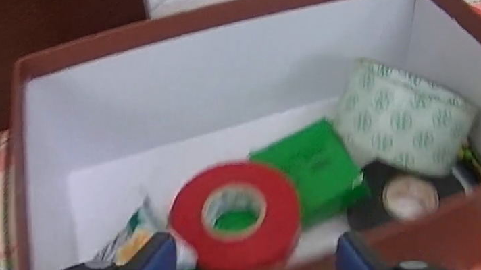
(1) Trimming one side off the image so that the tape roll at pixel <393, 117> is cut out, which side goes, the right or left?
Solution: Right.
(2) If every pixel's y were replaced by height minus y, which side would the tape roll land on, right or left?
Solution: Right.
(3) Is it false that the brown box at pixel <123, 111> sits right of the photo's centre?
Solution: Yes.
